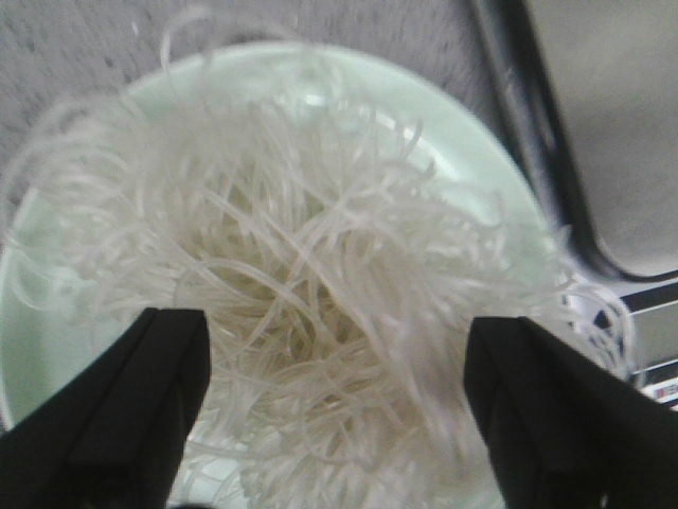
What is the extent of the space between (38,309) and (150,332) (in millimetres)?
83

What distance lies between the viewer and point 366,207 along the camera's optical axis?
160 millimetres

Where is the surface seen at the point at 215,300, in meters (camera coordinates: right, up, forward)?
(-0.036, -0.020, 0.150)

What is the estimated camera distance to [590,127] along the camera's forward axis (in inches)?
7.06

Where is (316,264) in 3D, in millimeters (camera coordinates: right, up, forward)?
(-6, -9, 139)

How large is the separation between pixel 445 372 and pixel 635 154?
0.112 metres

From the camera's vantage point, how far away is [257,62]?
0.574 ft

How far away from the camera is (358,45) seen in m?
0.207

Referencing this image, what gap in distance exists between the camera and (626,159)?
181 mm

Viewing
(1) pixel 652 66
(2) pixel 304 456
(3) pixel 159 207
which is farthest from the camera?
(1) pixel 652 66

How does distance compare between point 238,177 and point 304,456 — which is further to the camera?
point 238,177

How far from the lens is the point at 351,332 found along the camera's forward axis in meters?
0.137

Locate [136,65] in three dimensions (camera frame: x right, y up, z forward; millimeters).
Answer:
(-74, 60, 189)

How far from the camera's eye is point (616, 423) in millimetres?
70

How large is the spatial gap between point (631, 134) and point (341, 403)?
5.41 inches

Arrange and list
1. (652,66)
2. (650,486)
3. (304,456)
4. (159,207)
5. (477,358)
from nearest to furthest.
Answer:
(650,486), (477,358), (304,456), (159,207), (652,66)

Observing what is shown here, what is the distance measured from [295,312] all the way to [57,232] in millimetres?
80

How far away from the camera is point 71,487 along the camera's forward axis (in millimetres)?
66

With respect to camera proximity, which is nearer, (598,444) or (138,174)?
(598,444)

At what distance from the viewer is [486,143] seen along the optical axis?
0.185m

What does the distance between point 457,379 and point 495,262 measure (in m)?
0.060

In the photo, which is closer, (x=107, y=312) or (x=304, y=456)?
(x=304, y=456)

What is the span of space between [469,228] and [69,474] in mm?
138
